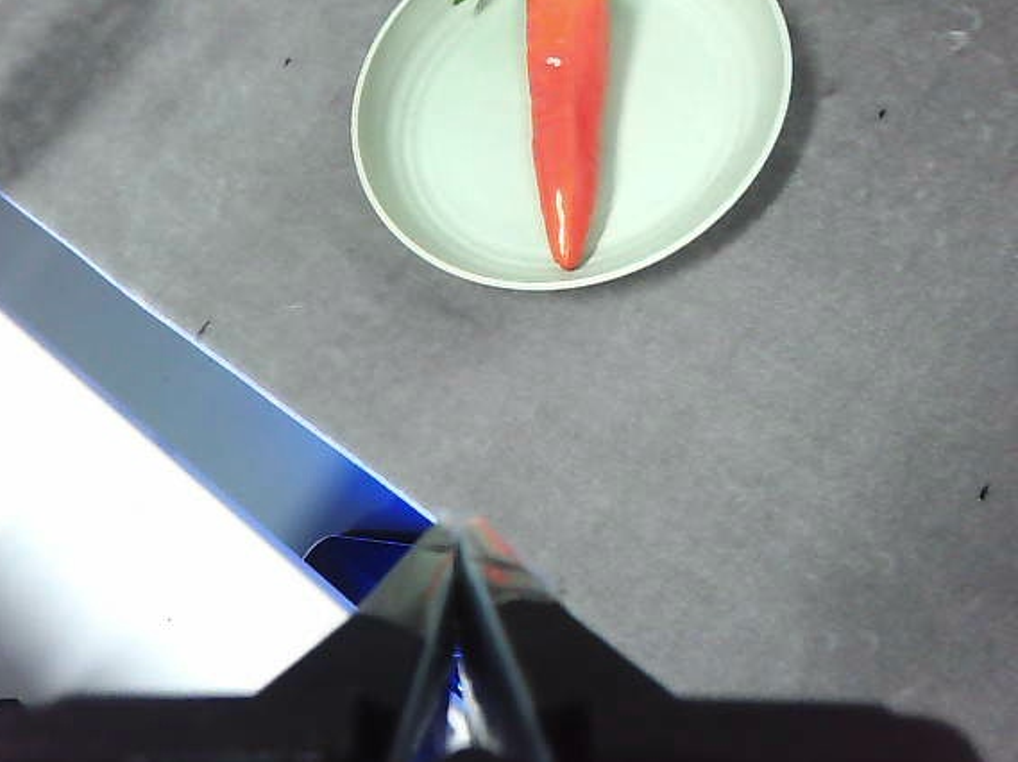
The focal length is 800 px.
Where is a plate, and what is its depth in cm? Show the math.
Pixel: (696, 118)
Edges: (351, 124), (782, 124)
Span in pixels = 782 − 351 = 431 px
Real span ≈ 19.4 cm
Distance = focal length × real span / span in pixels = 800 × 19.4 / 431 = 36.0 cm
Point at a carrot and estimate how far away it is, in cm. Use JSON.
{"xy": [569, 104], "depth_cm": 35.2}
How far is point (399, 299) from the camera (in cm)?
38.3
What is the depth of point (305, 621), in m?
0.367
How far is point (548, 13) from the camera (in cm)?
36.0
